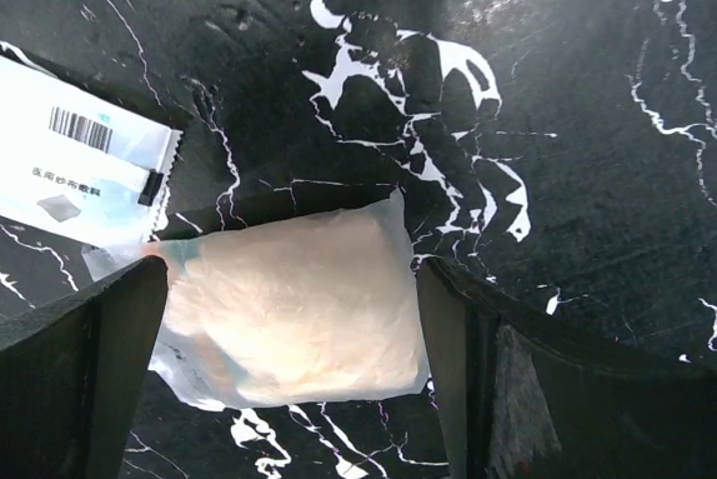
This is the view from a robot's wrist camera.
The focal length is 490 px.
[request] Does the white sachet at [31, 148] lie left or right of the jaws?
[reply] Left!
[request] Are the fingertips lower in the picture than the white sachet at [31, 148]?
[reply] Yes.
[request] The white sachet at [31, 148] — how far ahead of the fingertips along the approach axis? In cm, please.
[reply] I'd say 3.5 cm.
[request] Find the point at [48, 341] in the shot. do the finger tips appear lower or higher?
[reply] In the shot, the finger tips appear higher than the point at [48, 341].
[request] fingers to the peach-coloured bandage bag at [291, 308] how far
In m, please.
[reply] Approximately 0.027 m.
